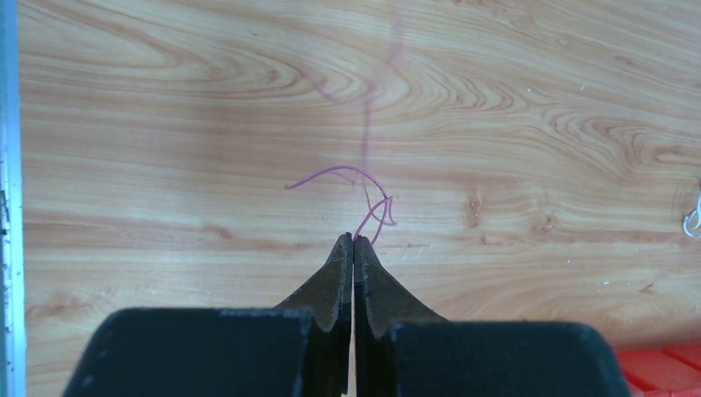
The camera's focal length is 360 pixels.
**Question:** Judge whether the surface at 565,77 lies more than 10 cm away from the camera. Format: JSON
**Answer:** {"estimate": true}

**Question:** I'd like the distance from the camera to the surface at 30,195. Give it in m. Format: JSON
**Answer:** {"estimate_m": 0.210}

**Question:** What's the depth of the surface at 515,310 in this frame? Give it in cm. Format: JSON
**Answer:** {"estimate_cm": 35.8}

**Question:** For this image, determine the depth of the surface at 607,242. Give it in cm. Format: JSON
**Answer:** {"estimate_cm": 38.6}

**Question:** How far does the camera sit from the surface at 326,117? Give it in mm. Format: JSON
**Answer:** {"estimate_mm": 260}

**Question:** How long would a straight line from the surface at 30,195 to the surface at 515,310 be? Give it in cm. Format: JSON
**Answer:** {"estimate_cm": 40.0}

